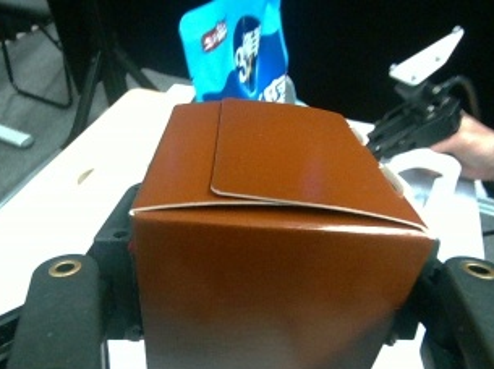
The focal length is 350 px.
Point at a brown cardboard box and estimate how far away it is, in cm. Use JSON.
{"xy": [284, 243], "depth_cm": 6.6}
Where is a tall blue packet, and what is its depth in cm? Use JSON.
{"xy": [230, 29], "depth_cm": 27.0}
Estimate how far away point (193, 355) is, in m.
0.083
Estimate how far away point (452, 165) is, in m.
0.397
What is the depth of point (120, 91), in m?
1.529
